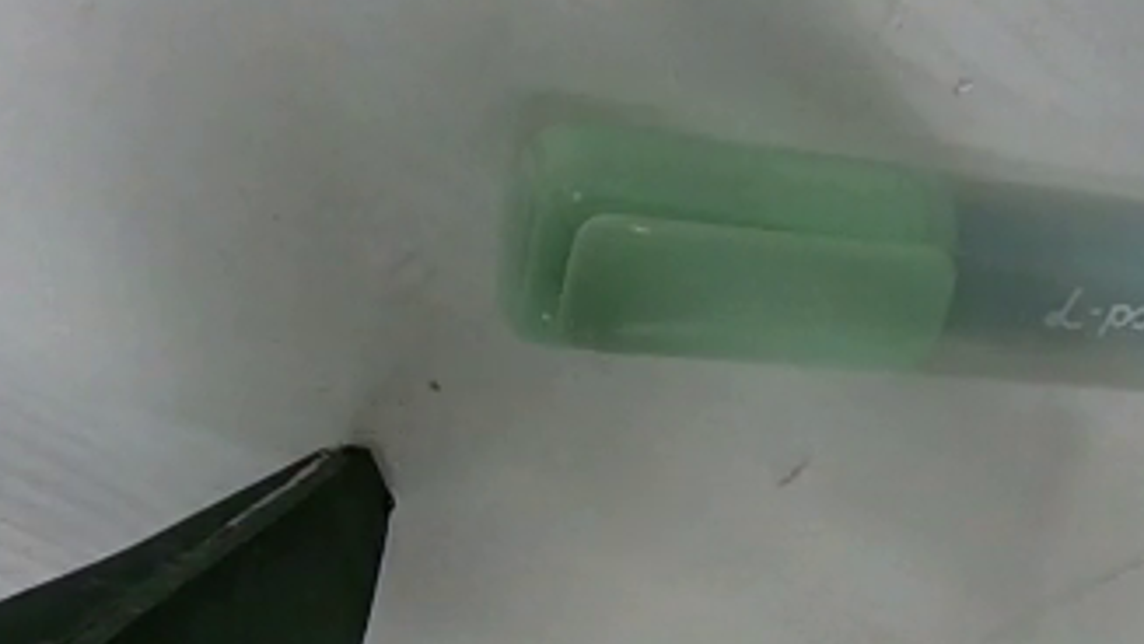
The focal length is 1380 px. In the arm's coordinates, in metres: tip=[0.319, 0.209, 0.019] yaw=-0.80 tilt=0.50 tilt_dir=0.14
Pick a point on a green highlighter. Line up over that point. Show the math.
Green highlighter: pixel (949, 292)
Where the gripper would land: (748, 426)
Offset right in the image ≈ 0.019 m
Offset up in the image ≈ 0.019 m
Image right, in the arm's axes = (cos(yaw), sin(yaw)) = (cos(-0.80), sin(-0.80)) = (0.697, -0.717)
Image up, in the arm's axes = (-sin(yaw), cos(yaw)) = (0.717, 0.697)
Move = offset right · image right + offset up · image up = 0.019 · (0.697, -0.717) + 0.019 · (0.717, 0.697) = (0.027, 0.000) m
New position = tip + move = (0.319, 0.209) + (0.027, 0.000) = (0.346, 0.209) m
Length of the move = √(0.027² + 0.000²) = 0.027 m
Lined up to begin with (within 0.02 m)? 0.027 ≥ 0.02, so no
